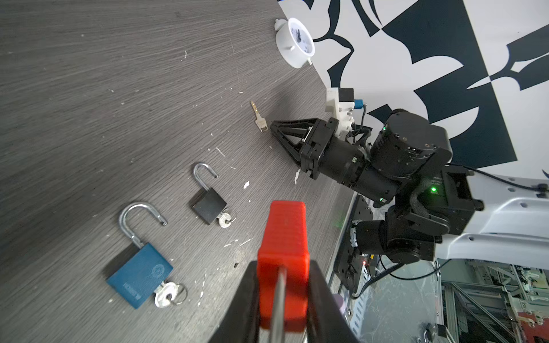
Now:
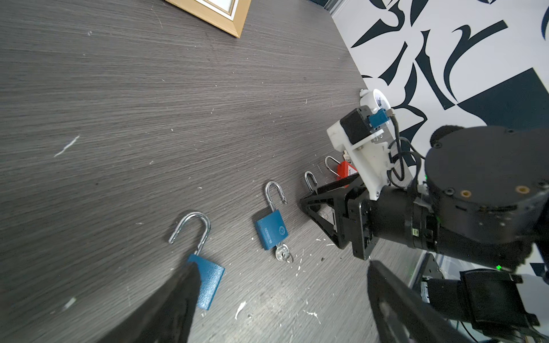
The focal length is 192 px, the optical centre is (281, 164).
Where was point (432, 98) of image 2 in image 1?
[357, 24]
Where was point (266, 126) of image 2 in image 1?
[108, 113]
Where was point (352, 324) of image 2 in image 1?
hidden
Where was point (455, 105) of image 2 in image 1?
[380, 29]
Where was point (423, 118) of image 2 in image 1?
[350, 50]
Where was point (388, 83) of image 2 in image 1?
[309, 6]
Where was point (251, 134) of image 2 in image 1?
[74, 136]
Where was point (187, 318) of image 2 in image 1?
on the gripper
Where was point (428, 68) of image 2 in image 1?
out of view
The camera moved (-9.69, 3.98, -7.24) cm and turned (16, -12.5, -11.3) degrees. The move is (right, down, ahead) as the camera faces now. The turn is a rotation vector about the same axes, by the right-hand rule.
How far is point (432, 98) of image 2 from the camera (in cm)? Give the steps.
Same point in image 1: (357, 24)
Lens distortion: small, but non-square pixels can throw off triangulation
Depth: about 55.7 cm
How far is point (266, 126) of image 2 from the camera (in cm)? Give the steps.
Same point in image 1: (108, 113)
Lens distortion: small
Corrected for the turn = (108, 113) rotated by (-16, 12.5, 11.3) degrees = (184, 148)
Parallax in x = 184 - 266 = -82 px
Pixels from centre = 184 - 281 = -97 px
Depth = (focal length * move right - pixels from centre * move ahead) / parallax = (192 * (-9.69) - (-97) * (-7.24)) / (-82) = (-1860.48 - 702.28) / (-82) = -2562.76 / (-82) = 31.3 cm
